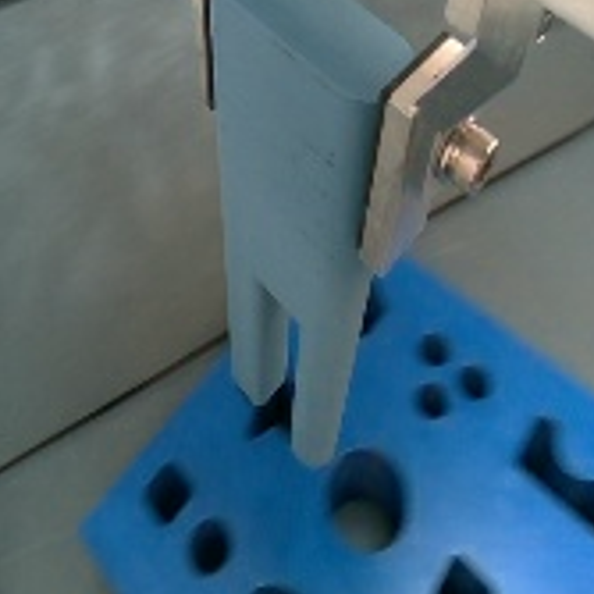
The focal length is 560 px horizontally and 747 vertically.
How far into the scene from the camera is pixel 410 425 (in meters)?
0.313

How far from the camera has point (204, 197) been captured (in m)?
0.389

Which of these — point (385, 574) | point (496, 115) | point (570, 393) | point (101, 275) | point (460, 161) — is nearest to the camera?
point (460, 161)

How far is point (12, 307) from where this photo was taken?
0.352m

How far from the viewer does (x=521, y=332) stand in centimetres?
40.0

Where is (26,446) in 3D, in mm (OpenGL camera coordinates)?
(-179, -74, -362)

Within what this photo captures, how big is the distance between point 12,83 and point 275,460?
24.3cm

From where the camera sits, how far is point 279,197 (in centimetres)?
15.7

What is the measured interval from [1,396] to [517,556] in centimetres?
31.2

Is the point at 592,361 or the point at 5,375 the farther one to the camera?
the point at 592,361

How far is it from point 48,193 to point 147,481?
0.521ft

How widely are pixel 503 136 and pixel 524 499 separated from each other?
25.6 centimetres

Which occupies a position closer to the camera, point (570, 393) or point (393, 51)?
point (393, 51)

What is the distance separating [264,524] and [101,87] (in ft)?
0.770

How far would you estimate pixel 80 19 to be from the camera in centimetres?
35.2

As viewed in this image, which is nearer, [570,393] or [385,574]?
[385,574]

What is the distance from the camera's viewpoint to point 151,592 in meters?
0.275

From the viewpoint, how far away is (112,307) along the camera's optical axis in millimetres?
374

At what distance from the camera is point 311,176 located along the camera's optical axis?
141mm

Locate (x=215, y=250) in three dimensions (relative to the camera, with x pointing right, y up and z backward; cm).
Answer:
(-5.8, 2.5, -39.5)

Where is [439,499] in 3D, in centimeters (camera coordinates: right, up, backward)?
(7.3, -7.8, -29.2)

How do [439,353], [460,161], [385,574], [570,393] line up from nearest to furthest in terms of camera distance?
[460,161] < [385,574] < [570,393] < [439,353]

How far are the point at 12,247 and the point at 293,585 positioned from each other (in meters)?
0.235
